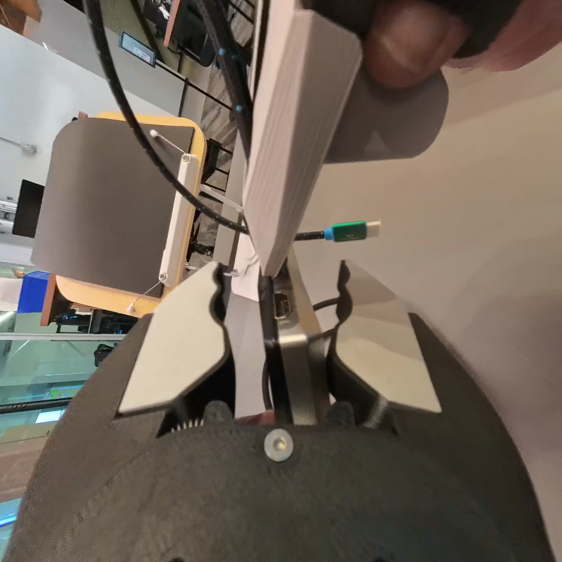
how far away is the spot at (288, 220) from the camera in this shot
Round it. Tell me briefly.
Maybe 7 cm.

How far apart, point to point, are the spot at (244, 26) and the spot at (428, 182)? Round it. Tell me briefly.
About 438 cm, straight-line.

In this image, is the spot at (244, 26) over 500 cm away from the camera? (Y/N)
N

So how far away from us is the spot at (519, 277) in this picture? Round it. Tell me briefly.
That's 18 cm.

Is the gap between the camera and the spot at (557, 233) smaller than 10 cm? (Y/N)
N

